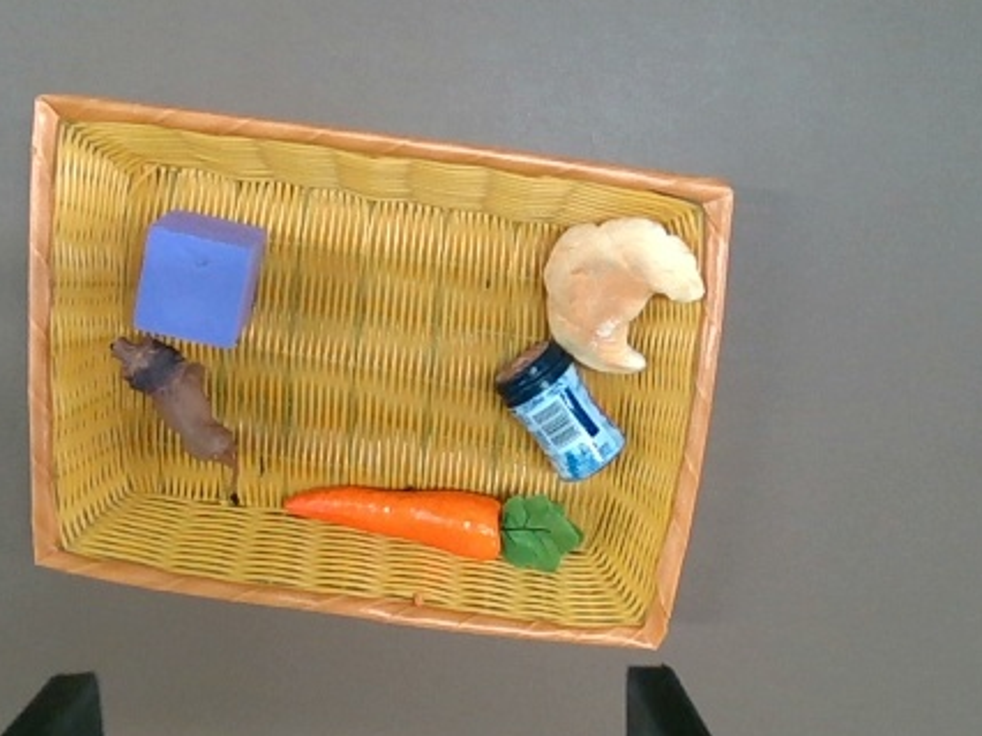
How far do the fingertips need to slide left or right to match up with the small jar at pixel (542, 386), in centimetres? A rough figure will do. 8 centimetres to the right, roughly.
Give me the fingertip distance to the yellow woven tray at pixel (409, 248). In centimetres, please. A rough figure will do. About 42 centimetres.
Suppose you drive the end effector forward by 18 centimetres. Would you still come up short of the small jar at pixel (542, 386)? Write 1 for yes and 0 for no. 1
